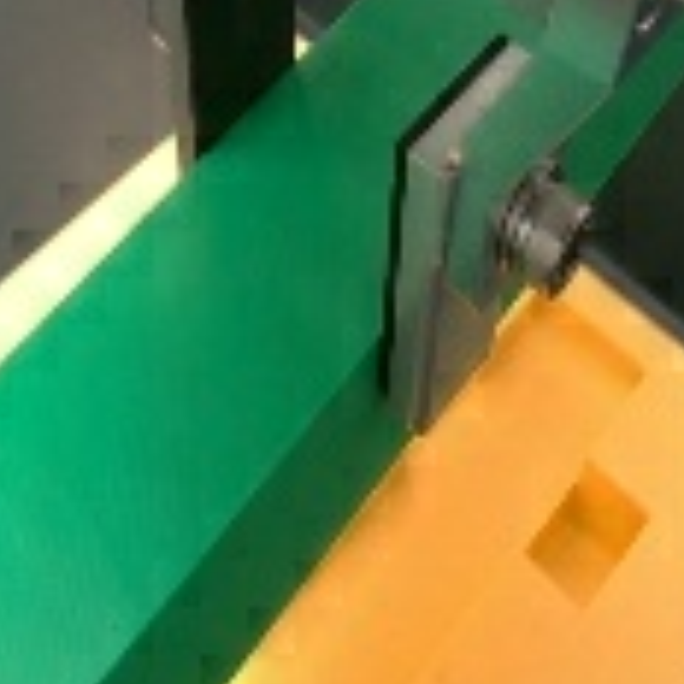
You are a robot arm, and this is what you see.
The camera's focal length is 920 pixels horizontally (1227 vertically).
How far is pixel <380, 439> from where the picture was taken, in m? around 0.138 m
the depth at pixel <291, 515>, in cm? around 12.6 cm
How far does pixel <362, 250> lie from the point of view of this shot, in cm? around 13.4 cm
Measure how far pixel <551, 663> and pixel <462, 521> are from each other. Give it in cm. around 4.5 cm
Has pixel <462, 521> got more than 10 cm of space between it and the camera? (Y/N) Y
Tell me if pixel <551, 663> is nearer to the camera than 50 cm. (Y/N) Y
